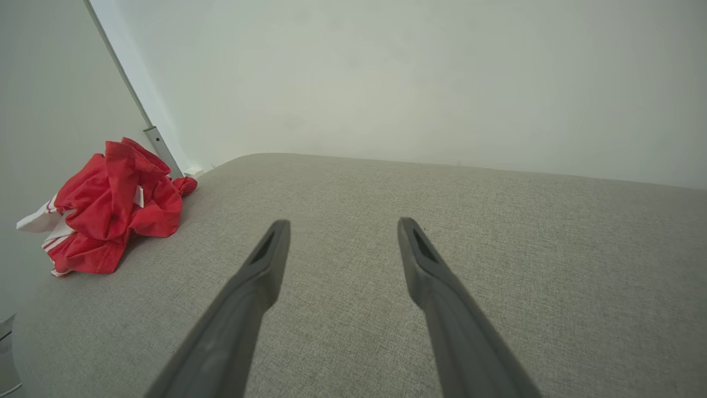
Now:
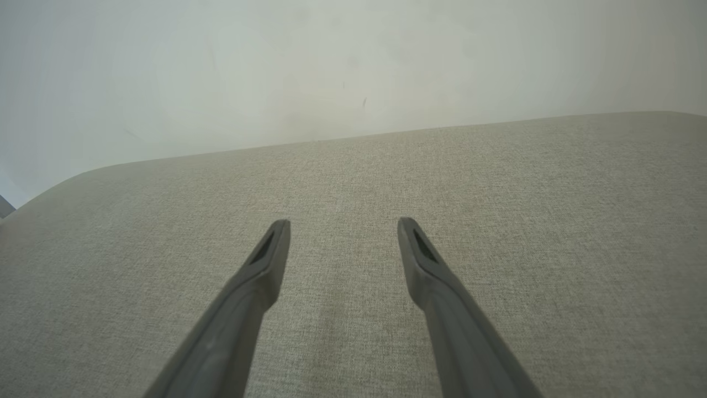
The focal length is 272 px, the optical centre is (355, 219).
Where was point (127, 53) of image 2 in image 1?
[315, 62]
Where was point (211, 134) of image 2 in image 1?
[365, 141]
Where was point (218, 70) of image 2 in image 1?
[392, 86]
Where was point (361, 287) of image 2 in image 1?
[619, 350]
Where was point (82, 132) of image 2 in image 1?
[255, 122]
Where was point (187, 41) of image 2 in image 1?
[372, 58]
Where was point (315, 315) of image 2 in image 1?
[570, 365]
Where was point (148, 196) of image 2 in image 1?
[340, 195]
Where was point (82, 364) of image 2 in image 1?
[324, 341]
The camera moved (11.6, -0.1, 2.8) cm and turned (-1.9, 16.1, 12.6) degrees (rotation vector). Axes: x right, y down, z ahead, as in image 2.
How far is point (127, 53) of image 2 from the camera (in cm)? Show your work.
In image 1: (315, 62)
Lens distortion: too large to triangulate
Estimated depth: about 49.3 cm
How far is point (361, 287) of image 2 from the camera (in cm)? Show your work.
In image 1: (619, 350)
Lens distortion: too large to triangulate
Estimated depth: about 16.6 cm
